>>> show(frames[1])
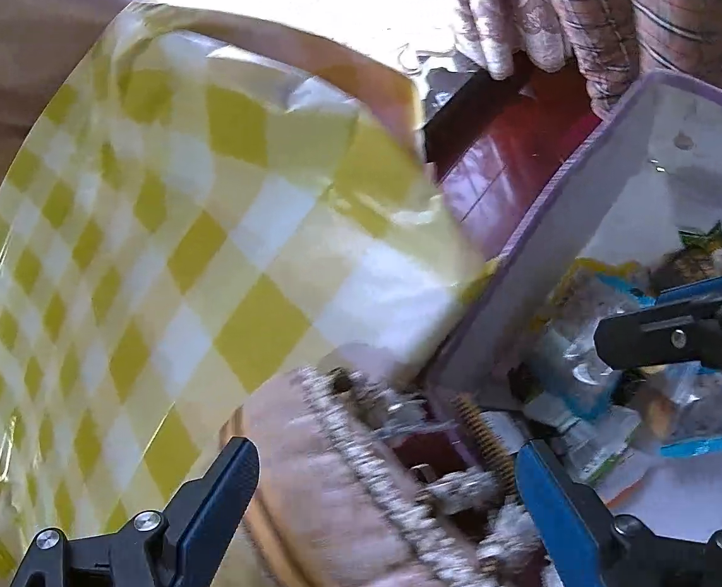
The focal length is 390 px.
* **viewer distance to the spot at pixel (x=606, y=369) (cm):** 20
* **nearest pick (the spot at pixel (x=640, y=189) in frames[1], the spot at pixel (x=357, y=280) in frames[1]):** spot at pixel (x=357, y=280) in frames[1]
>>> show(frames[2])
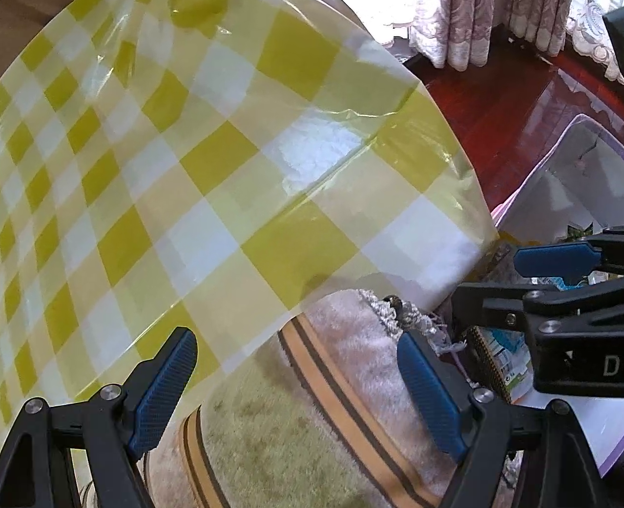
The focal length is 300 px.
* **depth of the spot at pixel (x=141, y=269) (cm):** 21
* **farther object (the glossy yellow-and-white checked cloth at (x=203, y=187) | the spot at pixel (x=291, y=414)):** glossy yellow-and-white checked cloth at (x=203, y=187)
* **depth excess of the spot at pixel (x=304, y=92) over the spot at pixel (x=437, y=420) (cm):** 13
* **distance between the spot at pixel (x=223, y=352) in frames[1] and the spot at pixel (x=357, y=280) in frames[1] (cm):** 10
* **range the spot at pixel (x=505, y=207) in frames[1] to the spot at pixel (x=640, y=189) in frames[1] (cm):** 66
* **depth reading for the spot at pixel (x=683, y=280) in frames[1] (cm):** 20
